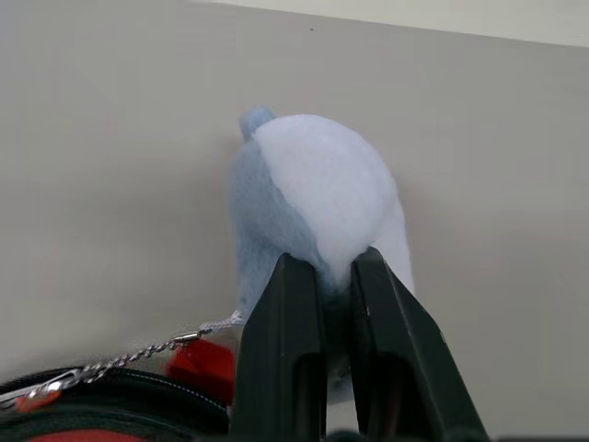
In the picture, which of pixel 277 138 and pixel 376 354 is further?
pixel 277 138

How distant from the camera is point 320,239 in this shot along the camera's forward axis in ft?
0.245

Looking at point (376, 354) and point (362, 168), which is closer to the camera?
point (376, 354)

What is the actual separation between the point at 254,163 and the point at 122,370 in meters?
0.096

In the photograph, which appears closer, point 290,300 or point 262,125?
point 290,300

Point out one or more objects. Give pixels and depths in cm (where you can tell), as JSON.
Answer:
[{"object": "pale blue plush charm", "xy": [313, 185], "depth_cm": 8.2}, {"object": "small chain", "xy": [138, 354]}]

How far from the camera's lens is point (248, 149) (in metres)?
0.097

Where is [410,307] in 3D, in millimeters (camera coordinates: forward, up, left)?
(67, -16, -22)

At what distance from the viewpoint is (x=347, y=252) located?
0.075 m

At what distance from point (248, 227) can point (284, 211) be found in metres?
0.017

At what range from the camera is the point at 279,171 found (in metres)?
0.086

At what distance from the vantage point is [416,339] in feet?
0.205

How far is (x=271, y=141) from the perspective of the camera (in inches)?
3.65

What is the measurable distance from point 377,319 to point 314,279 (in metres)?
0.014

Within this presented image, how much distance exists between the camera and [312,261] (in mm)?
74

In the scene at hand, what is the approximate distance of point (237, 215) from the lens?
98 mm

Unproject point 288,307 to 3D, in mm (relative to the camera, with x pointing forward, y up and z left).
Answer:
(65, -15, 0)
